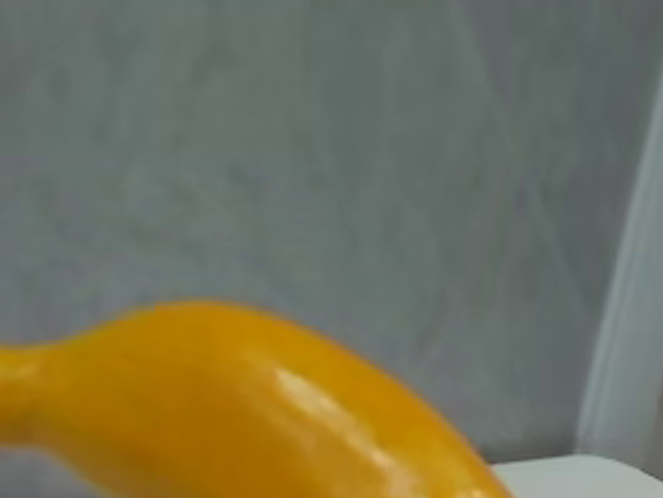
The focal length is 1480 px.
How far is pixel column 57, row 246 away from pixel column 78, row 190, in millimeters? A rough figure will do. Pixel column 57, row 246 and pixel column 78, row 190 are 26 mm apart.
hey which is further back, pixel column 625, row 200 or pixel column 127, row 297 Comparing how far pixel column 625, row 200 and pixel column 127, row 297 are from the camera, the farther is pixel column 625, row 200.
Is pixel column 78, row 190 less than 450 mm from the camera? True or false? false
what is distance of pixel column 290, row 49 to the camera
Use millimeters. A rough figure will do. The z-distance from the camera to pixel column 290, row 49 is 677 mm.
